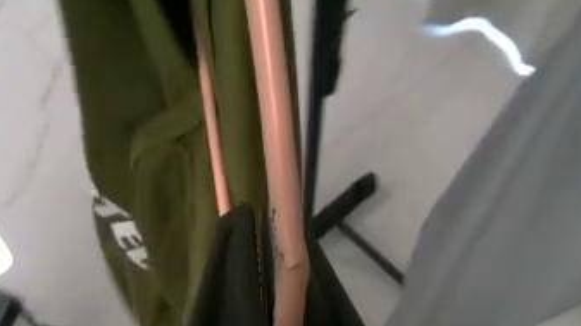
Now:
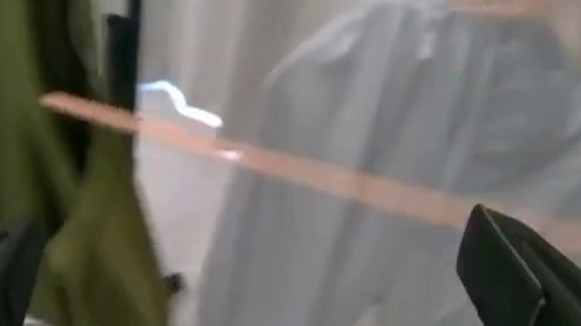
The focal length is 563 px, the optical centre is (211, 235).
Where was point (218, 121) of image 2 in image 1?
out of view
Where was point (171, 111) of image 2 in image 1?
out of view
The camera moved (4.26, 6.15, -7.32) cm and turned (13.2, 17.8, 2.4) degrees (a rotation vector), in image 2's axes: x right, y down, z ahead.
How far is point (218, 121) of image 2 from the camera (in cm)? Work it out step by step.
In image 1: out of view, so can't triangulate
Depth by eye ~ 165.7 cm
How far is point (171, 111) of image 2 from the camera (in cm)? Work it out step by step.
In image 1: out of view, so can't triangulate
Depth by eye ~ 173.9 cm
